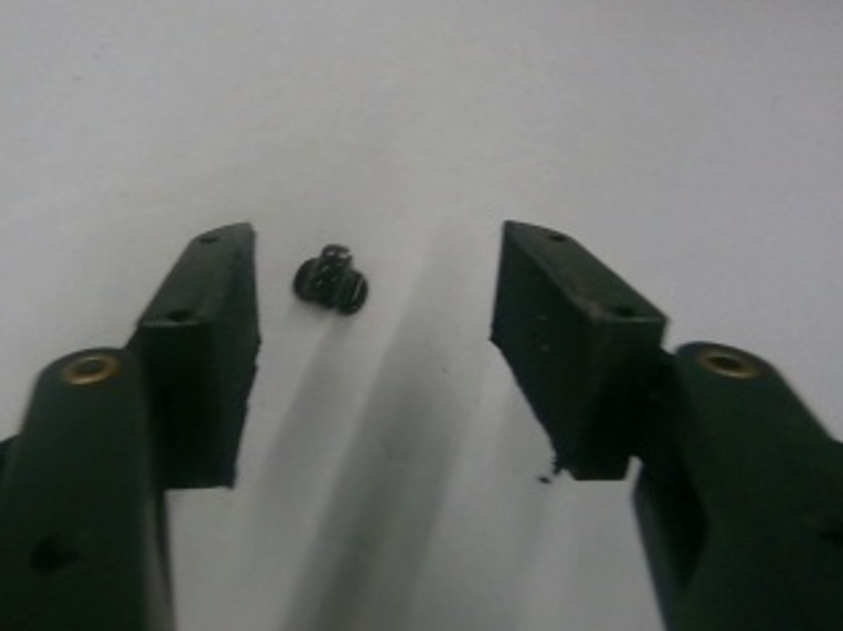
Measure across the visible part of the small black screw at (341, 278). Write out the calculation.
Actual size ≈ 2.1 cm
Edges: (300, 265), (367, 287)
Apparent size = √((367 - 300)² + (287 - 265)²) = 71 px
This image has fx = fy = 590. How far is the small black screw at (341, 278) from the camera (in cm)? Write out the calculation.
Depth = focal length × actual size / apparent size = 590 × 2.1 / 71 = 17.5 cm
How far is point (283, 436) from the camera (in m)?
0.14
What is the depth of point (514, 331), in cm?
10.7
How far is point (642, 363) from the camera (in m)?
0.08
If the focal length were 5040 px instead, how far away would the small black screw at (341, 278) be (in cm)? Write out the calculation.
Depth = focal length × actual size / apparent size = 5040 × 2.1 / 71 = 149.1 cm
